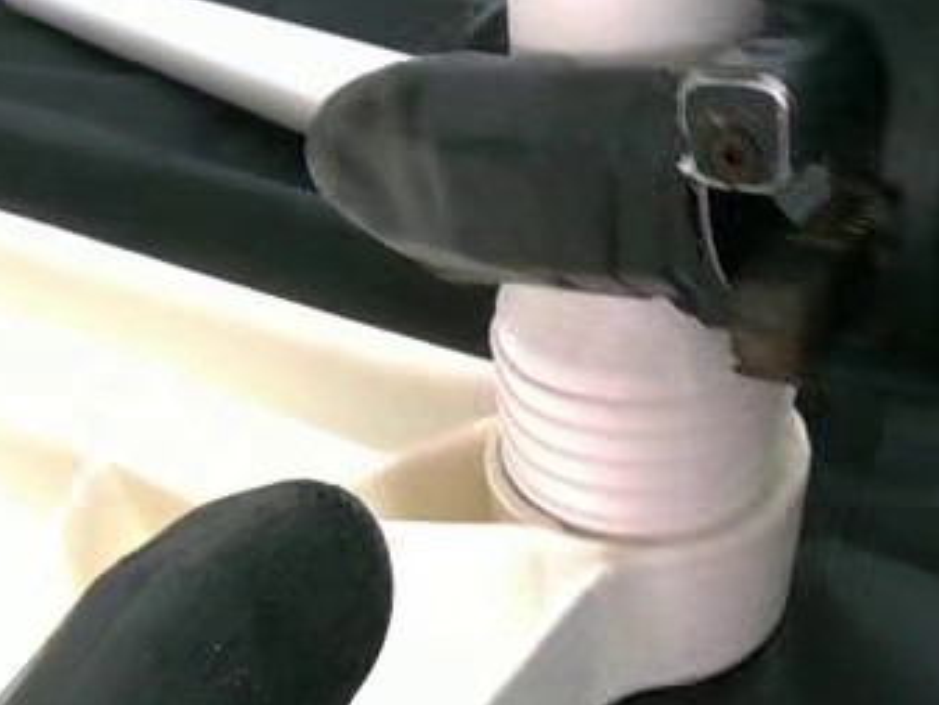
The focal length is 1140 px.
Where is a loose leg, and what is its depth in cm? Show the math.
Location: (163, 34)
Endpoints: (184, 85), (207, 2)
Span in the image = √((207 - 184)² + (85 - 2)²) = 86 px
Real span ≈ 3.0 cm
Distance from the camera = focal length · real span / span in the image = 1140 · 3.0 / 86 = 39.8 cm
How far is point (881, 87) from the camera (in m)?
0.12
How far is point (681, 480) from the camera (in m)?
0.17
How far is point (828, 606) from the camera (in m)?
0.20
